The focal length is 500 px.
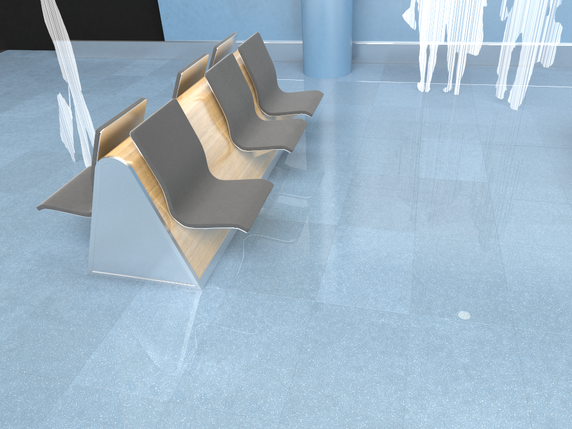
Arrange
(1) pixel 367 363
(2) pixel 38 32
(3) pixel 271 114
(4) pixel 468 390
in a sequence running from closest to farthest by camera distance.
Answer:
(4) pixel 468 390 < (1) pixel 367 363 < (3) pixel 271 114 < (2) pixel 38 32

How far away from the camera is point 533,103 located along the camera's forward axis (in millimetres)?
4859

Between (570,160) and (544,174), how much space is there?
0.36 m

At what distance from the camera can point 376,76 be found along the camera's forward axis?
583 cm

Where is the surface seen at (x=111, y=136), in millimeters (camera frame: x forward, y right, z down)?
(2604, -915, -413)

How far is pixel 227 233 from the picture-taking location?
3.12m

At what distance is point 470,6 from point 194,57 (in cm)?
369

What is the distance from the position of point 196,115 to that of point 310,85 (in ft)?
9.37

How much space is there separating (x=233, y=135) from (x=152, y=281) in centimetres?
116

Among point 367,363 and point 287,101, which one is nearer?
point 367,363

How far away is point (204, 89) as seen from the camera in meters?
3.29

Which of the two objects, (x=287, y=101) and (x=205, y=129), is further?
(x=287, y=101)

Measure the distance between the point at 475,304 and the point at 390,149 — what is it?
1879 mm

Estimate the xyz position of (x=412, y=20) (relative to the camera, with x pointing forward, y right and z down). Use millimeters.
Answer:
(4969, 1269, -1942)

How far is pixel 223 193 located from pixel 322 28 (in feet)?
11.2

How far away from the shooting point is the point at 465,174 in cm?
372

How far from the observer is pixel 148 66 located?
671cm

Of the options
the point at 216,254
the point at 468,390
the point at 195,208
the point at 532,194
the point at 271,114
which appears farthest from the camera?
the point at 271,114

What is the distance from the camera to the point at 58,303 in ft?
8.94

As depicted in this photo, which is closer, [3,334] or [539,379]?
[539,379]

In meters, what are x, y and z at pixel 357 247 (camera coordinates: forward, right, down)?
(3.02, 0.43, 0.20)

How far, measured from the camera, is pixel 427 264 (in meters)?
2.85

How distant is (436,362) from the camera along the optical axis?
2253 millimetres
